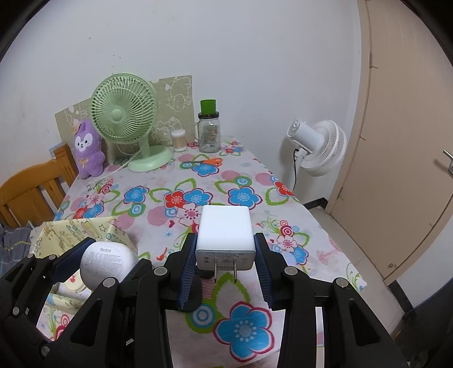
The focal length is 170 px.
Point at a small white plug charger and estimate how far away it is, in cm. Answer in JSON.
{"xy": [225, 243], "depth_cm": 10.9}
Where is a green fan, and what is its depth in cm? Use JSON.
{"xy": [124, 102], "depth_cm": 34.9}
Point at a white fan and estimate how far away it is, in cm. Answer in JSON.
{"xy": [321, 142], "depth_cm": 67.2}
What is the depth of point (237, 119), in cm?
71.0
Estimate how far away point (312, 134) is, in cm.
66.3
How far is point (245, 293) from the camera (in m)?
0.24
